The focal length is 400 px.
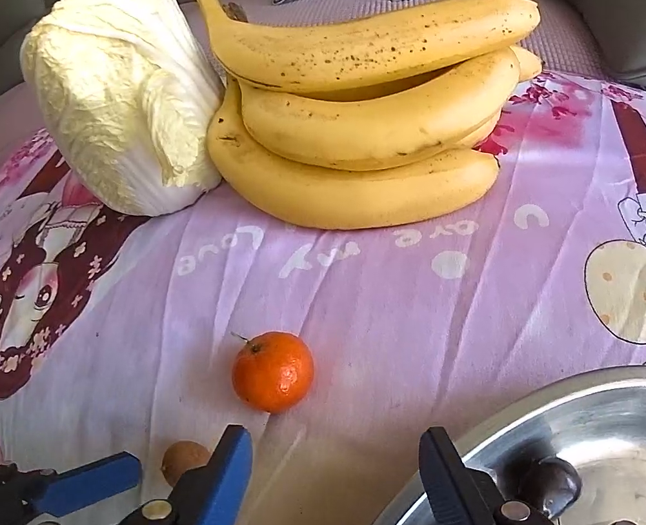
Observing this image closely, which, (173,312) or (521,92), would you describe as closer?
(173,312)

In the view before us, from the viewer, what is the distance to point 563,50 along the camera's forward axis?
313mm

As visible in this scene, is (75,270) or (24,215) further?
(24,215)

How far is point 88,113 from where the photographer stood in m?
0.165

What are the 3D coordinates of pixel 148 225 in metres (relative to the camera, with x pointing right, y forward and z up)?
(-0.126, 0.269, 0.031)

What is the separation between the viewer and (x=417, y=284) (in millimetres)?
189

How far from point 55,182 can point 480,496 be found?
0.457 m

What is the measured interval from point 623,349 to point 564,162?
0.131 m

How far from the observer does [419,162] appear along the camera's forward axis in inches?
8.16

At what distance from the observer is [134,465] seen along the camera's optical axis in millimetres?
158

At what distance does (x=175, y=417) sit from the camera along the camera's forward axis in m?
0.179

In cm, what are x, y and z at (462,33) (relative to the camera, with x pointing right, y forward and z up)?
(6.7, 16.5, 11.7)

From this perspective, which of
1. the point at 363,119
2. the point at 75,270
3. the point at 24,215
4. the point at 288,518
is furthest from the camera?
the point at 24,215

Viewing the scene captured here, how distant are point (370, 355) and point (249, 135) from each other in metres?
0.138

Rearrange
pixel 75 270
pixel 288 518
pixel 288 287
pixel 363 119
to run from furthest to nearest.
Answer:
pixel 75 270, pixel 288 287, pixel 363 119, pixel 288 518

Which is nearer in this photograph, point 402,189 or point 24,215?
point 402,189

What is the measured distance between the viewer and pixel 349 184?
0.686 feet

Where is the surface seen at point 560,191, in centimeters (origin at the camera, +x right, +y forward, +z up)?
(14.1, 20.5, 4.8)

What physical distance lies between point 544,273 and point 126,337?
23.4 cm

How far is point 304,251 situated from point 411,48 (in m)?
0.124

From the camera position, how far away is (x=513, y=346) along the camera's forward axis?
0.157 meters

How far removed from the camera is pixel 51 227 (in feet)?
0.993

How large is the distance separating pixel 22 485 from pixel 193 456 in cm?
8.3
